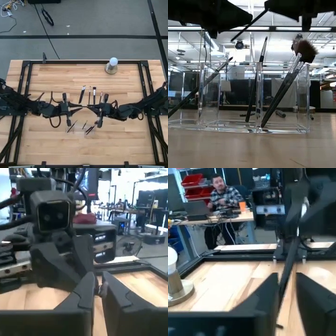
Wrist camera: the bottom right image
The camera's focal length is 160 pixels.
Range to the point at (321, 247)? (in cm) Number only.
59.7
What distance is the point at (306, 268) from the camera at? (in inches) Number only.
20.1
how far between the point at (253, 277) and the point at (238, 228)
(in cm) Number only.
176.8
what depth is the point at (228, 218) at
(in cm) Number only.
196.4
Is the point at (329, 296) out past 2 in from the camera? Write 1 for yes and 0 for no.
1
